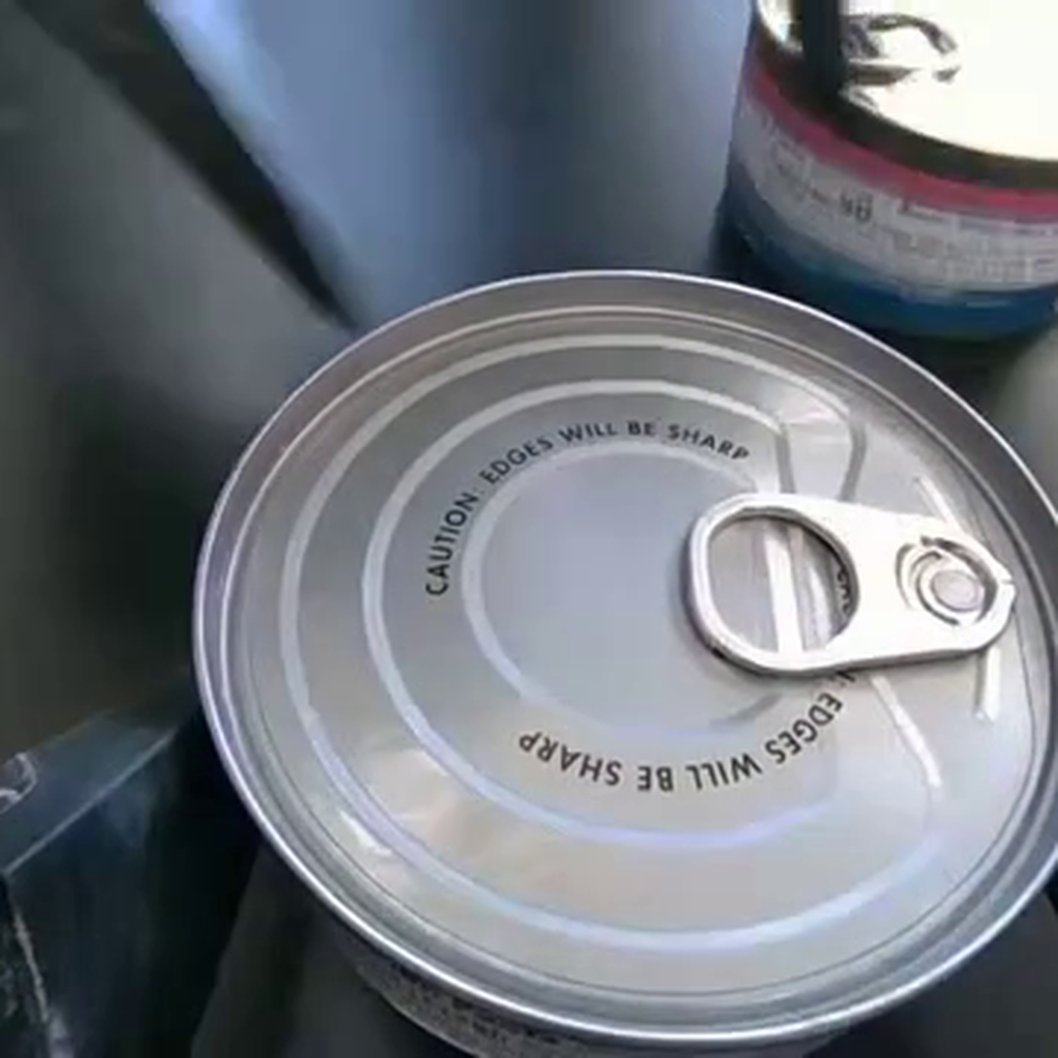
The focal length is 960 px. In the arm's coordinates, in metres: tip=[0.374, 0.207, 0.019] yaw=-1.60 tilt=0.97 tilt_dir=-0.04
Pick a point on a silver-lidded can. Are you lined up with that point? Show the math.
Silver-lidded can: pixel (650, 662)
Where the gripper would land, going straight down: (654, 692)
Offset right in the image ≈ -0.003 m
Offset up in the image ≈ -0.007 m, ignoring height (the point only appears above the landing spot because of the viewpoint)
Image right, in the arm's axes = (cos(yaw), sin(yaw)) = (cos(-1.60), sin(-1.60)) = (-0.029, -1.000)
Image up, in the arm's axes = (-sin(yaw), cos(yaw)) = (1.000, -0.029)
Move = offset right × image right + offset up × image up = -0.003 × (-0.029, -1.000) + (-0.007) × (1.000, -0.029) = (-0.007, 0.003) m
Goal = tip + move = (0.374, 0.207) + (-0.007, 0.003) = (0.367, 0.210) m
Distance to move = √((-0.007)² + 0.003²) = 0.008 m
Lined up (within 0.02 m)? 0.008 < 0.02, so yes
